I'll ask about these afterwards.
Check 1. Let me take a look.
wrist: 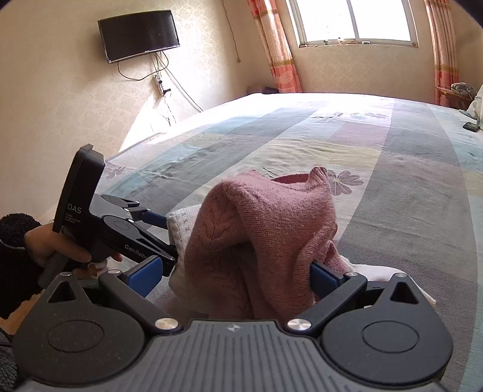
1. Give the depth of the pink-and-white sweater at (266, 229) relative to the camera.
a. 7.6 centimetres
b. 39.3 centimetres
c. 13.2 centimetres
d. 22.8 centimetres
c
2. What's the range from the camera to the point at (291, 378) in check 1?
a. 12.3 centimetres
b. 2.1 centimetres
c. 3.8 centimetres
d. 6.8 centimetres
c
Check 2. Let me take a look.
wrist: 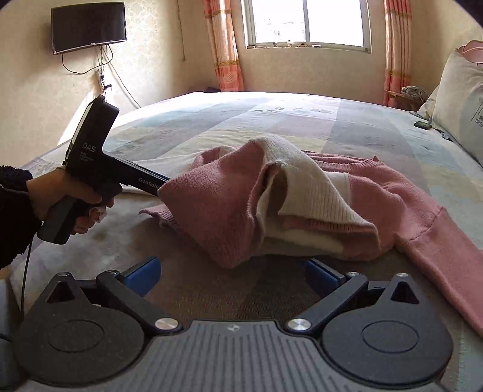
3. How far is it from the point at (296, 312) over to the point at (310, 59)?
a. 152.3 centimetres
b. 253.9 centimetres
b
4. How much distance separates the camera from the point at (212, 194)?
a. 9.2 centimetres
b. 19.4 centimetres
b
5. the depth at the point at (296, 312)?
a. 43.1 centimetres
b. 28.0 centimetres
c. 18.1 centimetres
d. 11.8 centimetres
c
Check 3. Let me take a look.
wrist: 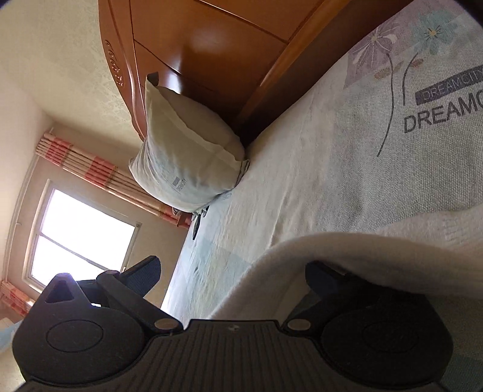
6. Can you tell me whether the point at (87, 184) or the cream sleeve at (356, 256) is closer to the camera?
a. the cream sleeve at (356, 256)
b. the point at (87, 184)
a
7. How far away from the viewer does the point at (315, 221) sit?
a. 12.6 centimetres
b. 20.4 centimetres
b
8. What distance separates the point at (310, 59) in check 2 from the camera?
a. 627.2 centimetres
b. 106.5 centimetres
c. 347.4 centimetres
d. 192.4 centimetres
d
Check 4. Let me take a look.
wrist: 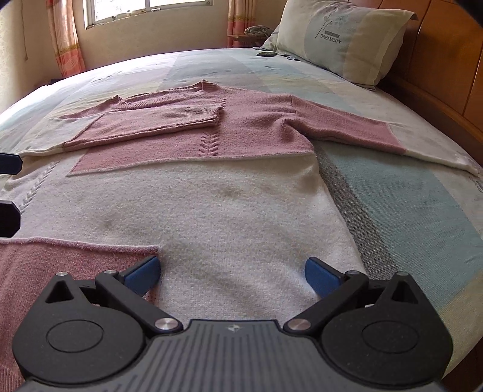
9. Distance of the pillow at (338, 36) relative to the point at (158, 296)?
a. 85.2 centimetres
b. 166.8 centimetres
a
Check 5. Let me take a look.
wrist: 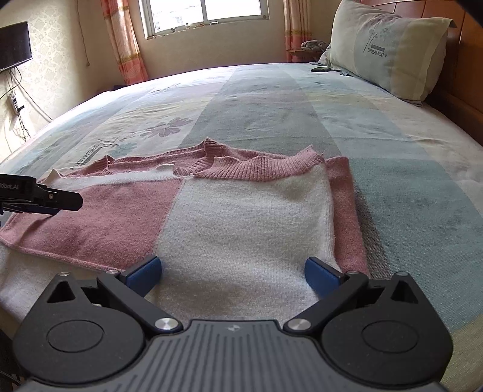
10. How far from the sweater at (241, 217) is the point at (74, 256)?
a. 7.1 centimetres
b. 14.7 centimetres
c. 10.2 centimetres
b
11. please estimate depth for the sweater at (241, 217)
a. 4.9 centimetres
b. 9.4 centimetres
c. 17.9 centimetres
c
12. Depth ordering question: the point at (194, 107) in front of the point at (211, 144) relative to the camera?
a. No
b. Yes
a
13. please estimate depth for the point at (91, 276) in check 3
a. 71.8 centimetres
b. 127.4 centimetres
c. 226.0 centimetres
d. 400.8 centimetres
c
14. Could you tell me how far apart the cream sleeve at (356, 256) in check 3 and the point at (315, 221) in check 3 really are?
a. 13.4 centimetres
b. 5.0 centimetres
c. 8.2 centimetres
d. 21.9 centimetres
a
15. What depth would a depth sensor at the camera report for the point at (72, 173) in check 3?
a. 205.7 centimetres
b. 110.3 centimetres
a
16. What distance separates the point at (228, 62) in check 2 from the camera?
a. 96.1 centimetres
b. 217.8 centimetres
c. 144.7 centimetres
b
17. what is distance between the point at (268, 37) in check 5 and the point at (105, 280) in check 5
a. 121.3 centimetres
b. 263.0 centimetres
b
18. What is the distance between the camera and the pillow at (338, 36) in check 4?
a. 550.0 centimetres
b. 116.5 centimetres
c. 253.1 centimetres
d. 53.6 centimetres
d
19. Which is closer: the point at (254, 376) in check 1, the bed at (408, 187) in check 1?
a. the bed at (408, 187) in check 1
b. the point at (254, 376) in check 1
b
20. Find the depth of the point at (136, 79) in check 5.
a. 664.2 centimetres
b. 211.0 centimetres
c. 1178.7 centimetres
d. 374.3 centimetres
b
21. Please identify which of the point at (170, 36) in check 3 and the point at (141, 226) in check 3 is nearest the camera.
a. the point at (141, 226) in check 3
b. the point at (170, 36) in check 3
b
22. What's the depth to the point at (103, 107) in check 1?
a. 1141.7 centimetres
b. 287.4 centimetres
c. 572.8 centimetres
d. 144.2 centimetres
d
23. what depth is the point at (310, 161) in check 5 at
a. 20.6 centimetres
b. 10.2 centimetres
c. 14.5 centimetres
a
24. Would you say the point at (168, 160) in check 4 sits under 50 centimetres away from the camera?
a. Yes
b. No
a
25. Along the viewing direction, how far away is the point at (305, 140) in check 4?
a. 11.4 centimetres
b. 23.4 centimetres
b
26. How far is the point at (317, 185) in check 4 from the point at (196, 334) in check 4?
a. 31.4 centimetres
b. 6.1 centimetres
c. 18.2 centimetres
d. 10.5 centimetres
c
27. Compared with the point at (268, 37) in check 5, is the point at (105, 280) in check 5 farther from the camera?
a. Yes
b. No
b
